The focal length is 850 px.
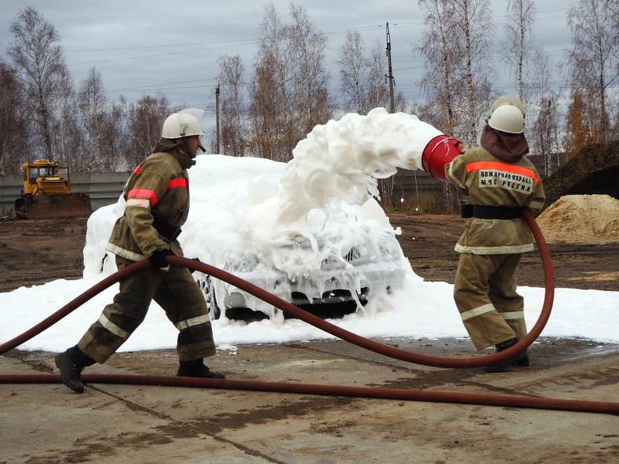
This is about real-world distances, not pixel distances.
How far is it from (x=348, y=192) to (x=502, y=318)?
1.91 meters

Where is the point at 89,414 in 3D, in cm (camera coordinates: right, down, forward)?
(-119, 98, 459)

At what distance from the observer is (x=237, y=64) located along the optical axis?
49.1 m

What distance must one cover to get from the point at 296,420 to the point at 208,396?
2.69 ft

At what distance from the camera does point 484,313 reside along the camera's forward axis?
546 cm

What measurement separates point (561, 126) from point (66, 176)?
955 inches

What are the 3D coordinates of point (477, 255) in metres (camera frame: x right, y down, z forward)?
(1.08, 0.15, 5.50)

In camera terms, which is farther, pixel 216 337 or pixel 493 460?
pixel 216 337

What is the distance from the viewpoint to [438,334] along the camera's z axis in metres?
6.88

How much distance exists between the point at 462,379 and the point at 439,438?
1397mm

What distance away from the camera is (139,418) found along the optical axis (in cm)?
445

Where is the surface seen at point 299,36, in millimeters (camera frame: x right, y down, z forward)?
(-488, -9474, 41282)

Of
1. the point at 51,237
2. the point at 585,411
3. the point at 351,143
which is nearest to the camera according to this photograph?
the point at 585,411

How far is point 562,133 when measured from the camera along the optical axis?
47.1 m

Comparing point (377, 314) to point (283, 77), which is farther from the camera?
point (283, 77)

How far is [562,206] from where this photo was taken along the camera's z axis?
18628 mm

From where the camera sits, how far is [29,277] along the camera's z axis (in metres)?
13.5

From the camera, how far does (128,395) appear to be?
16.5 feet

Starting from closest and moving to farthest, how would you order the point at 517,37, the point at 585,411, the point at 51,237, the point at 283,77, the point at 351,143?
the point at 585,411, the point at 351,143, the point at 51,237, the point at 517,37, the point at 283,77

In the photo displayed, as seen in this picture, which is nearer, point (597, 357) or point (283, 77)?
point (597, 357)

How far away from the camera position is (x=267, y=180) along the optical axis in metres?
8.07

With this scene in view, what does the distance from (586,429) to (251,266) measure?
3.81 m

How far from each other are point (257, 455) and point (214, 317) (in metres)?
3.83
